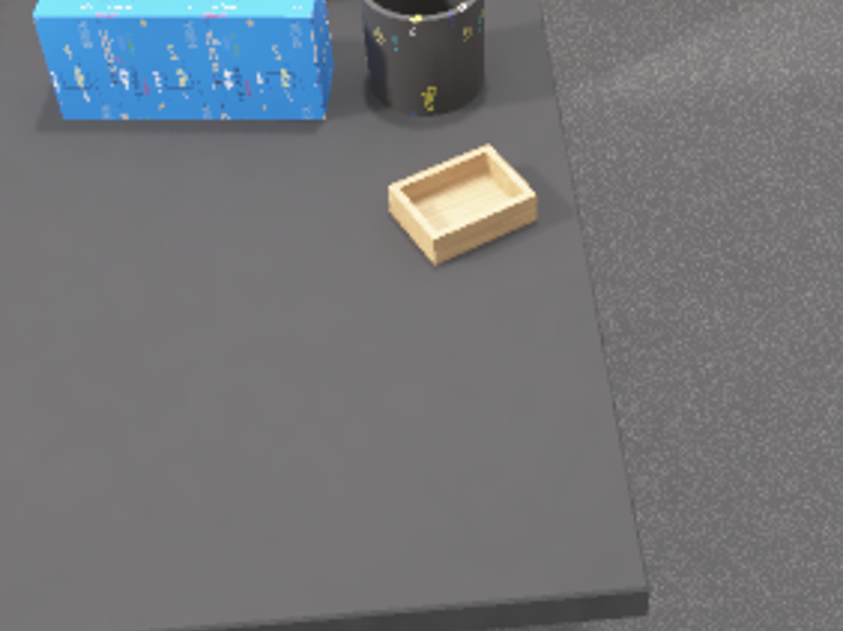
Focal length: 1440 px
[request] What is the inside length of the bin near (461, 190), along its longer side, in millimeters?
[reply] 70
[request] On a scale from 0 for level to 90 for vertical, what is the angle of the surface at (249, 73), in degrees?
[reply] 90
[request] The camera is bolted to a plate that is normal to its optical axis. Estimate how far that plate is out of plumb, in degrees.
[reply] 47
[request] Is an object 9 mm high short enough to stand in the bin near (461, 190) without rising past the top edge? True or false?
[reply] True.
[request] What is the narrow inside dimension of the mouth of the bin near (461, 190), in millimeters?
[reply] 51
